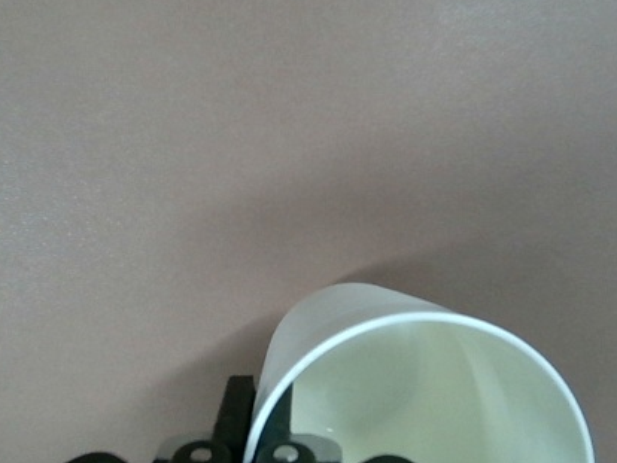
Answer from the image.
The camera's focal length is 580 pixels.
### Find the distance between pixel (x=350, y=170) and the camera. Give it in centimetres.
Approximately 23.0 centimetres.

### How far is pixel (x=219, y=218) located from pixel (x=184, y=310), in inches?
Approximately 1.5 inches.

